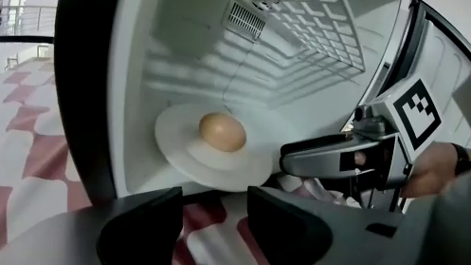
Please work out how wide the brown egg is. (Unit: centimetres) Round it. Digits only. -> 6
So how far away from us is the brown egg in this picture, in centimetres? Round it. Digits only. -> 15
